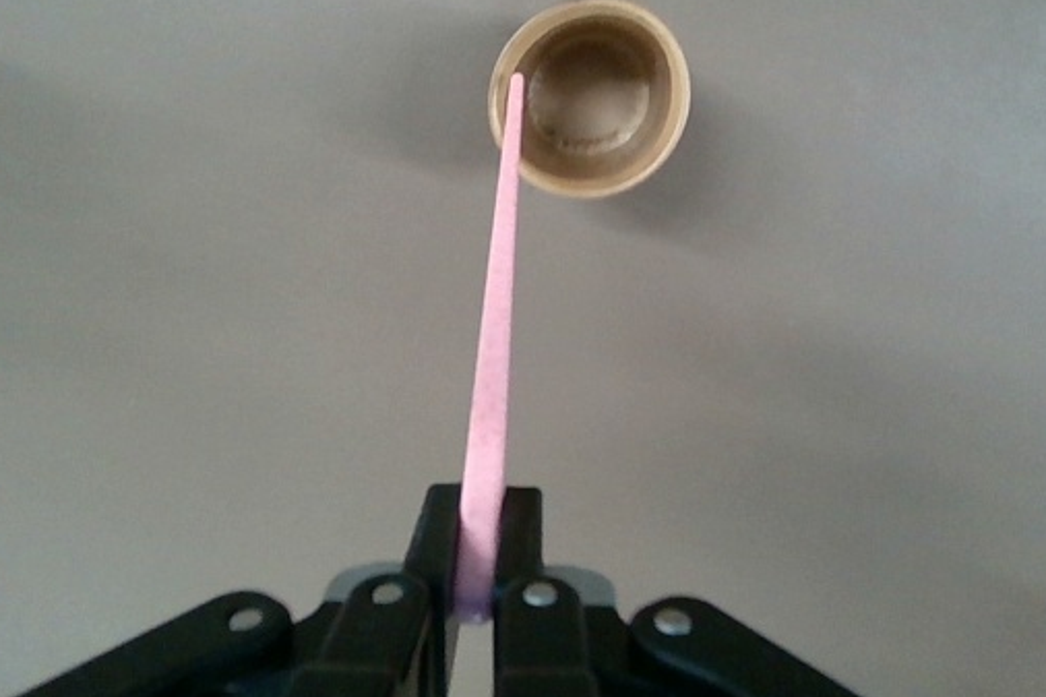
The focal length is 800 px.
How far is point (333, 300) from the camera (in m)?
0.48
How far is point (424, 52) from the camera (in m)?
0.45
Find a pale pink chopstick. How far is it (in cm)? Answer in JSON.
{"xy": [486, 435], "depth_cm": 15.6}
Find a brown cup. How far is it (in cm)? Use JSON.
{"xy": [602, 65], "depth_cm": 39.2}
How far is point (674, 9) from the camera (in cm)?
43.6
